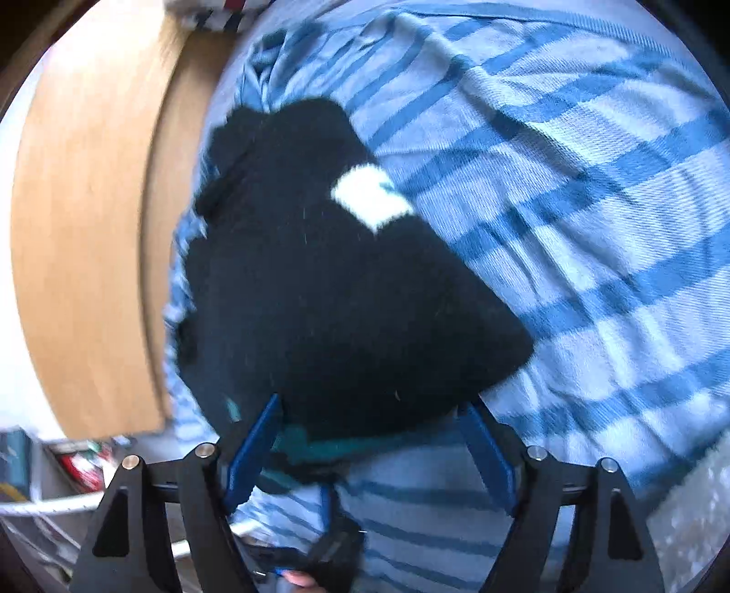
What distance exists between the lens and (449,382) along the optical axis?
9.6 cm

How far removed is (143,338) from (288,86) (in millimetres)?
592

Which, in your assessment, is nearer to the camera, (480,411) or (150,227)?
(480,411)

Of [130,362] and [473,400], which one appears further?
[130,362]

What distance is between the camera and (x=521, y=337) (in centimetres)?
8.9

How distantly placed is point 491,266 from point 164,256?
645 millimetres

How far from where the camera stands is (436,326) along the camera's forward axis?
0.315 ft

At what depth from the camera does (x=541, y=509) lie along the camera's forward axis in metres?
0.043

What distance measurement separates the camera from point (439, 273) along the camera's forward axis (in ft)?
0.318

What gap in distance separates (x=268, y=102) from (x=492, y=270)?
0.280 m

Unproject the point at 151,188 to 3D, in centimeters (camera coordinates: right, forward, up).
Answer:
(-47.0, 43.6, 26.8)

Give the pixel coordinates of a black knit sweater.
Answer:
(329, 292)

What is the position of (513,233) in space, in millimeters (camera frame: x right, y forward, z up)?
(58, 97, 30)

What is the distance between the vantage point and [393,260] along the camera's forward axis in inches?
4.02

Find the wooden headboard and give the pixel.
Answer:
[86, 237]

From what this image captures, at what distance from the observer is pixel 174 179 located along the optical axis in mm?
469

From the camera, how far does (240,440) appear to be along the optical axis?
0.250 feet

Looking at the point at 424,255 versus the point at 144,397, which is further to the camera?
the point at 144,397
